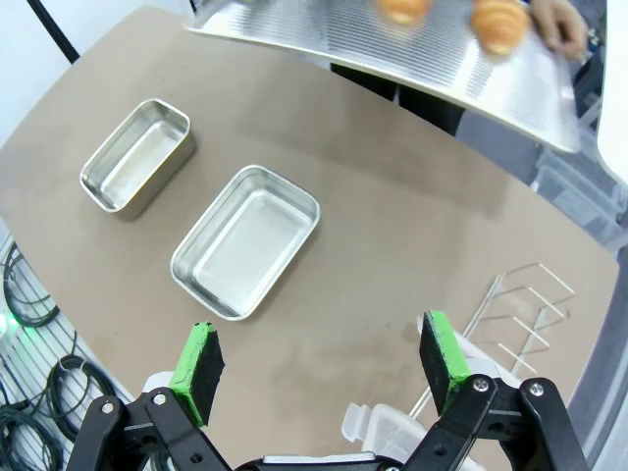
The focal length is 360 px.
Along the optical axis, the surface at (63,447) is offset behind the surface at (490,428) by 17.0 inches.
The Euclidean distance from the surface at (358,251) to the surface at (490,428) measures 15.4 inches.
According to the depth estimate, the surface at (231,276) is 18.5 inches from the camera.
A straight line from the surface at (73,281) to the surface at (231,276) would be 10.8 inches long.
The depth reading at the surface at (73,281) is 18.9 inches.
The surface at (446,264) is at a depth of 18.2 inches.
